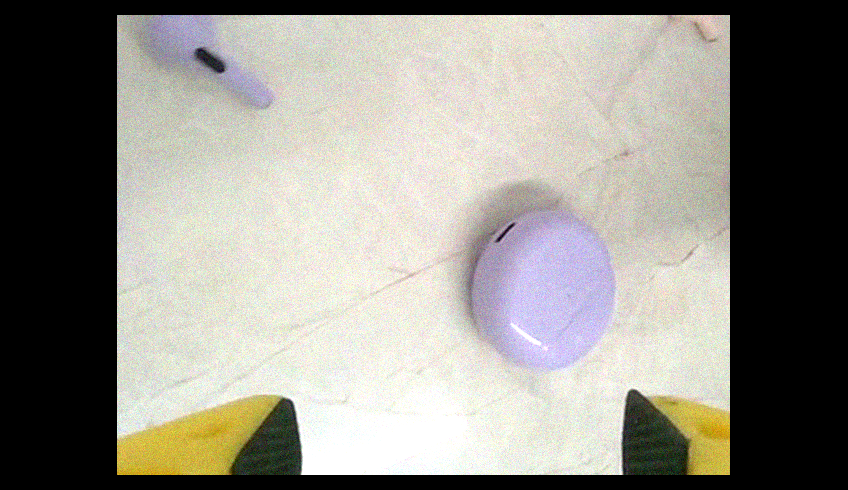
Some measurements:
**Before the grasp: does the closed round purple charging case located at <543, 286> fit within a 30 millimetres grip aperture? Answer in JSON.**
{"result": false}

